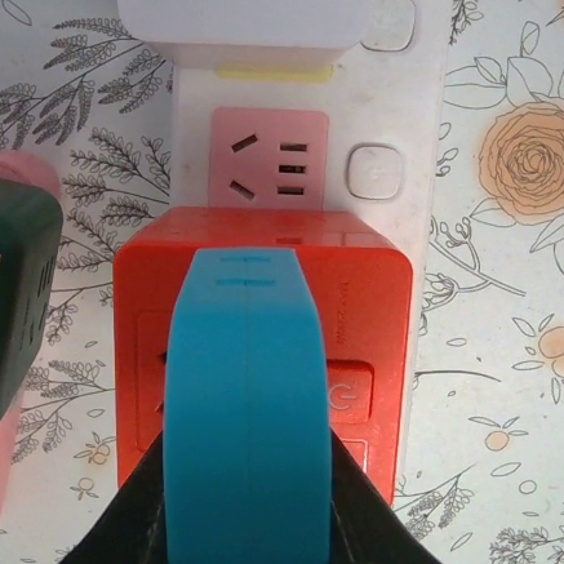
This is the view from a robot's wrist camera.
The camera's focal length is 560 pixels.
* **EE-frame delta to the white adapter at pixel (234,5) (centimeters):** left by 0.3, up by 6.9, forward by 4.8
